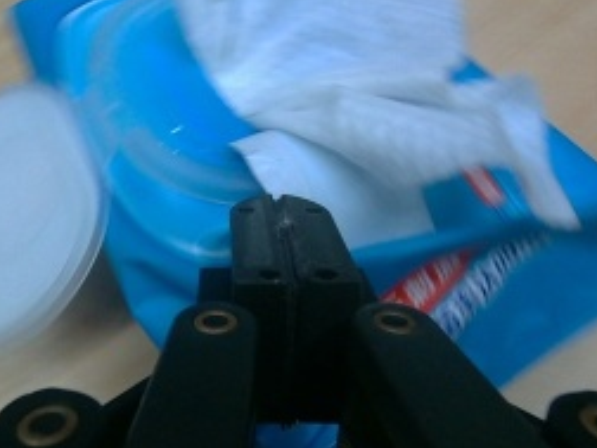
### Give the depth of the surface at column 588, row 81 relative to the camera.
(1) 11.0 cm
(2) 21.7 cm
(2) 21.7 cm

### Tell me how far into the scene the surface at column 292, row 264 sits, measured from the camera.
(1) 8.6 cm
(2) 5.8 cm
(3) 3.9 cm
(1) 8.6 cm

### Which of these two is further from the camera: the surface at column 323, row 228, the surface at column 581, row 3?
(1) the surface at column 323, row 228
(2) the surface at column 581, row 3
(2) the surface at column 581, row 3

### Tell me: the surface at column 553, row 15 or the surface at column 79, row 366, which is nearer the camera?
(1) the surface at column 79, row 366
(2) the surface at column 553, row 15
(1) the surface at column 79, row 366

